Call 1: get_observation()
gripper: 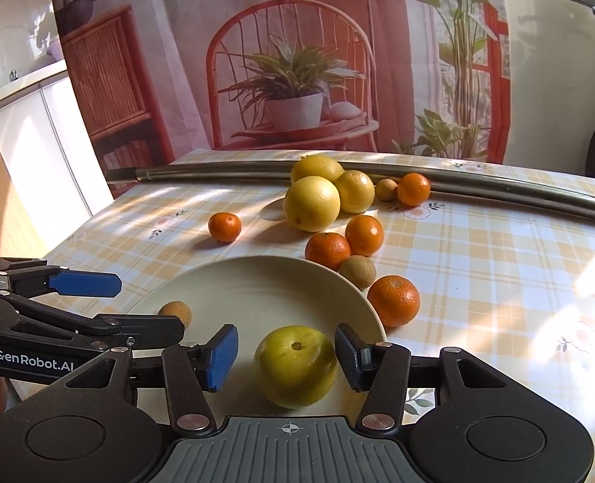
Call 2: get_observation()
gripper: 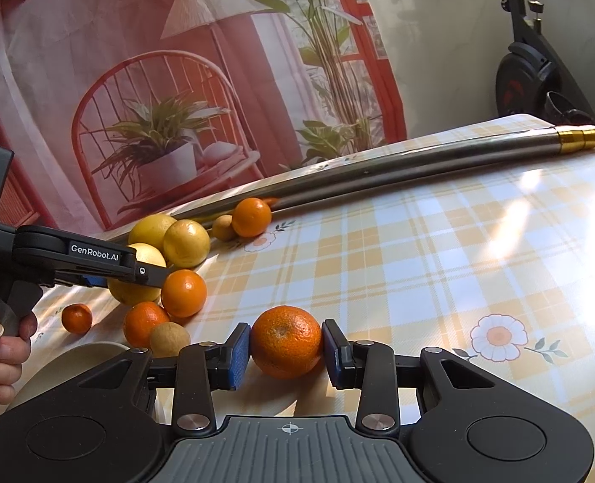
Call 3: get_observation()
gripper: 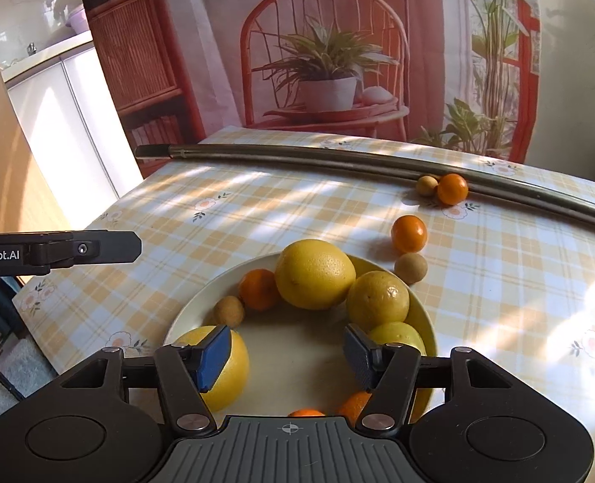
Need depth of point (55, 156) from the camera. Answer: Estimated at 895 mm.
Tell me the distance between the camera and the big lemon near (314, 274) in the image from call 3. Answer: Looks like 216 mm.
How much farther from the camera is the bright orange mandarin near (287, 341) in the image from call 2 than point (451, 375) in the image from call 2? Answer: By about 44 mm.
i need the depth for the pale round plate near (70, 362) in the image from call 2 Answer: I'd say 180 mm.
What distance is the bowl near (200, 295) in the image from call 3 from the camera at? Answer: 247 mm or so.
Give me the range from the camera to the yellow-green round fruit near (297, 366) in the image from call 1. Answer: 124 mm, roughly.
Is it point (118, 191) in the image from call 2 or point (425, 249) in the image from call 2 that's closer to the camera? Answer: Point (425, 249) in the image from call 2 is closest.
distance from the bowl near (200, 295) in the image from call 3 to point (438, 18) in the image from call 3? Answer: They're about 800 mm apart.
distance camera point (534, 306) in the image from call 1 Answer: Approximately 189 mm.
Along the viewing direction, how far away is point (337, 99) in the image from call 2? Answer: 783 mm from the camera.
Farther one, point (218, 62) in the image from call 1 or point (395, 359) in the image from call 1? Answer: Point (218, 62) in the image from call 1 sits farther back.
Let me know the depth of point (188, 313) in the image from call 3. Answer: 236 mm.
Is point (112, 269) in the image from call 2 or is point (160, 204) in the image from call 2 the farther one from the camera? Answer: Probably point (160, 204) in the image from call 2.
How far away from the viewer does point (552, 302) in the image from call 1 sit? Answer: Depth: 187 mm.
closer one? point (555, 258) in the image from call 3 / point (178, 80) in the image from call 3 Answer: Point (555, 258) in the image from call 3 is in front.
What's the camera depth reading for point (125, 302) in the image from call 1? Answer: Point (125, 302) in the image from call 1 sits about 269 mm away.
